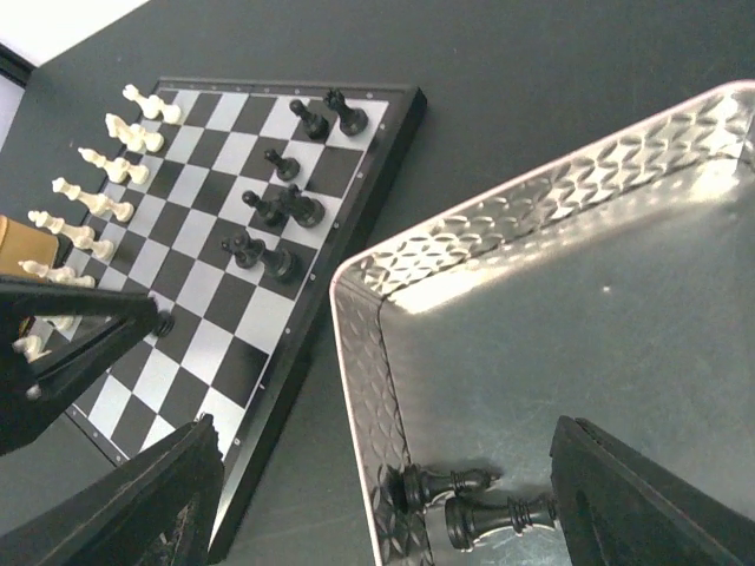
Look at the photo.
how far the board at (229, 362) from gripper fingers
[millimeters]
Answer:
185 millimetres
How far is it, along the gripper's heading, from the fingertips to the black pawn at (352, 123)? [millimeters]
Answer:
209 millimetres
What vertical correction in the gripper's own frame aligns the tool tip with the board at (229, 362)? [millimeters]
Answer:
82 millimetres down
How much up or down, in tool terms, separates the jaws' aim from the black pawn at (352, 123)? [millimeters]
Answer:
39 millimetres up
